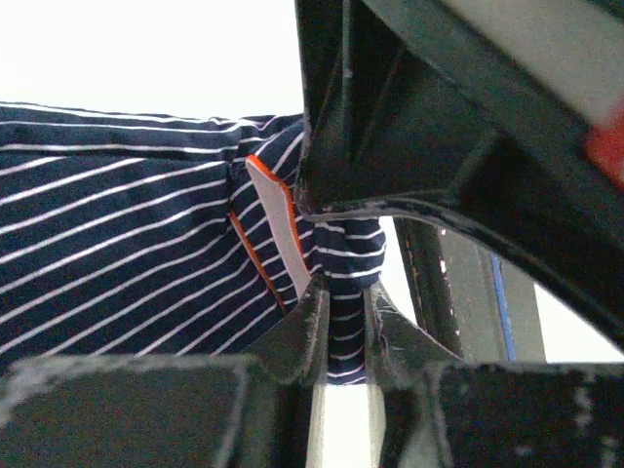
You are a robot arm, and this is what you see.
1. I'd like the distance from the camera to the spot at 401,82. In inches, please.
3.3 inches or so.
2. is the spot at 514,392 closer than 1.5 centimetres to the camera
No.
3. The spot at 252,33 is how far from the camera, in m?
Its depth is about 0.169 metres.
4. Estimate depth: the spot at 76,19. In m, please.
Maybe 0.129 metres.
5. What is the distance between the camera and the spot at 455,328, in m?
Around 0.251 metres.
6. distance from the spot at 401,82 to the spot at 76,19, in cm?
It comes to 10.2 centimetres.
